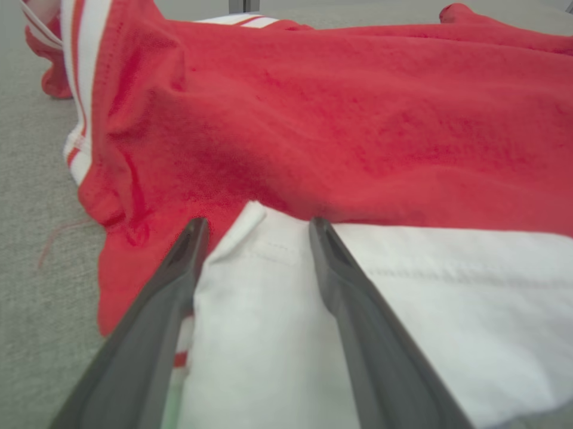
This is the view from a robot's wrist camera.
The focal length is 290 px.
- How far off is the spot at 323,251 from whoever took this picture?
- about 9.0 centimetres
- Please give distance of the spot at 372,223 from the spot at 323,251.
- about 3.3 centimetres
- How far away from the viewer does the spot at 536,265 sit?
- about 10.2 centimetres
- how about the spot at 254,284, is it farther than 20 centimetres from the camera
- no
